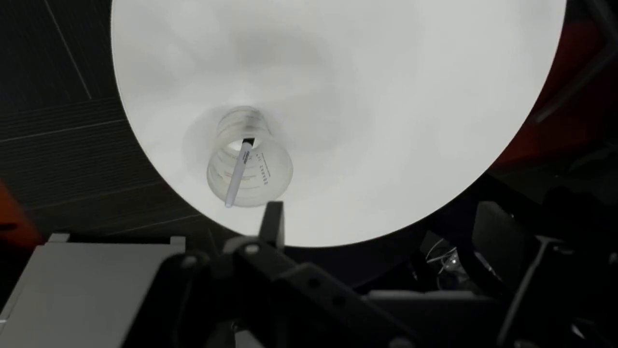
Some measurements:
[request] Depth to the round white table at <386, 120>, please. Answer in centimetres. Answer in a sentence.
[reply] Seen from the camera, the round white table at <386, 120> lies at a depth of 51.8 centimetres.
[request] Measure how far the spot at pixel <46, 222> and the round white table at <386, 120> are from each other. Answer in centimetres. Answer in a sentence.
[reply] The spot at pixel <46, 222> and the round white table at <386, 120> are 129.6 centimetres apart.
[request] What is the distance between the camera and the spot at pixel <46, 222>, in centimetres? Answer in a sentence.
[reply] The distance between the lens and the spot at pixel <46, 222> is 124.8 centimetres.
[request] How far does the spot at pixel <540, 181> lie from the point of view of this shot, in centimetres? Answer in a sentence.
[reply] From the lens, the spot at pixel <540, 181> is about 201.9 centimetres away.
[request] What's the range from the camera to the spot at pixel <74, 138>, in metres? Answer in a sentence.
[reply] From the lens, the spot at pixel <74, 138> is about 1.121 metres away.
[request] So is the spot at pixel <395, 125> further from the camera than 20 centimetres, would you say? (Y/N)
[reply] Y
